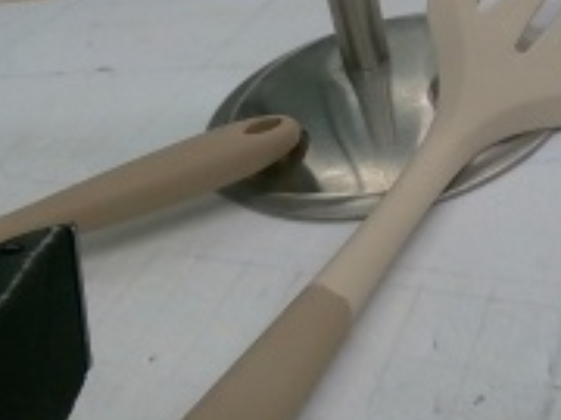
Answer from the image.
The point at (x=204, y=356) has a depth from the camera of 7.7 inches.
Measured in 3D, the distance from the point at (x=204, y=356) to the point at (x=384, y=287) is 2.2 inches.
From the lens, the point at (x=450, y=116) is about 8.8 inches away.
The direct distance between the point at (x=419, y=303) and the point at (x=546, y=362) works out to 1.5 inches.
